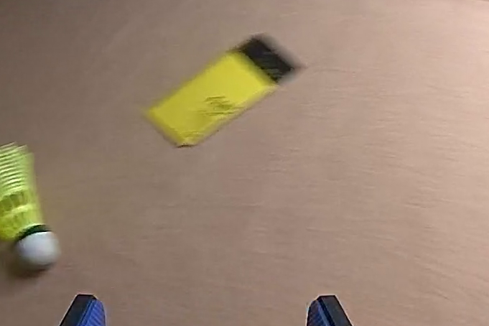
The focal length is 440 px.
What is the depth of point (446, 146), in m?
0.219
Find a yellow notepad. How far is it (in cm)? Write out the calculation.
Position in the image: (251, 69)
Opposite edges: (163, 134), (277, 51)
Apparent size = sqrt((277 - 163)**2 + (134 - 51)**2) = 141 px
Physical size ~ 9.8 cm
Depth = focal length * physical size / apparent size = 440 * 9.8 / 141 = 30.6 cm
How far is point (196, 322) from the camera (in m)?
0.222
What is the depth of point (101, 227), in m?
0.273
